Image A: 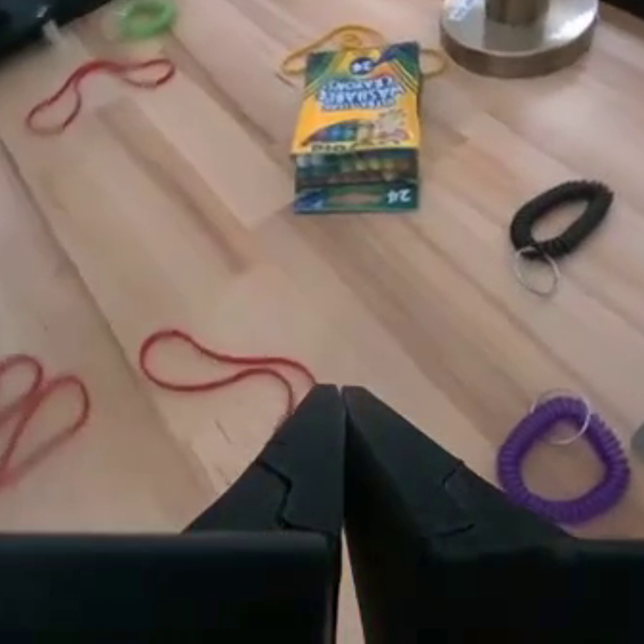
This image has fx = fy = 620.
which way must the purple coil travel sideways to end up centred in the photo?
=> Left.
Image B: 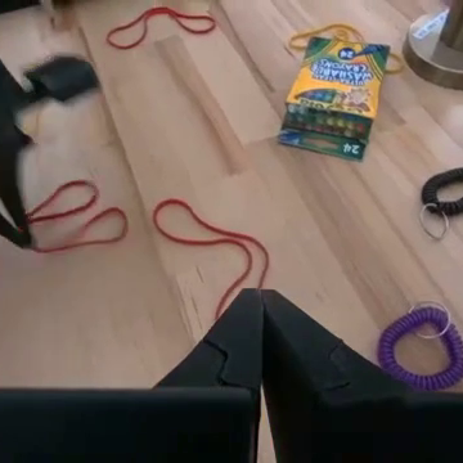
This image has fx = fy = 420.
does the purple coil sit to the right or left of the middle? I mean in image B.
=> Right.
